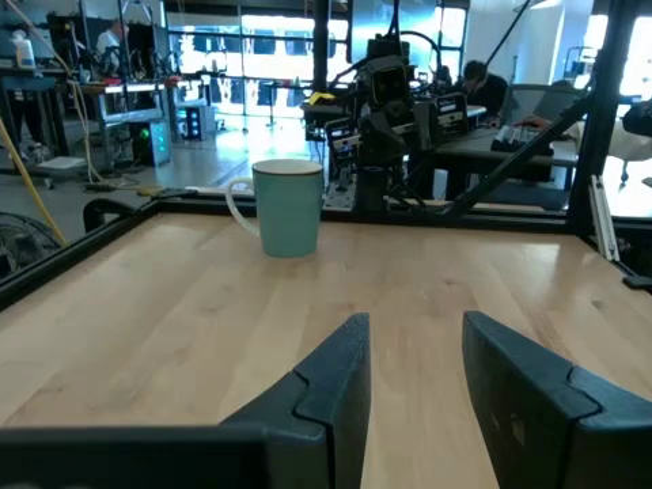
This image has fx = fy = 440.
Q1. Check whether the distance from the camera to the spot at (594, 139) exceeds 10 inches. Write 1 for yes and 0 for no.
A1. 1

Q2. Please report the distance between the lens and the spot at (230, 26). In inches, please.
A2. approx. 171.0 inches

Q3. how far away is the spot at (505, 467) from the camera in this shot
In inches, please.
A3. approx. 3.1 inches

Q4. How much extra depth does the spot at (435, 387) have over the spot at (99, 467)? In inches, please.
A4. approx. 12.4 inches

Q5. How far from the camera would you say the spot at (11, 99) is? In inches, please.
A5. approx. 169.6 inches

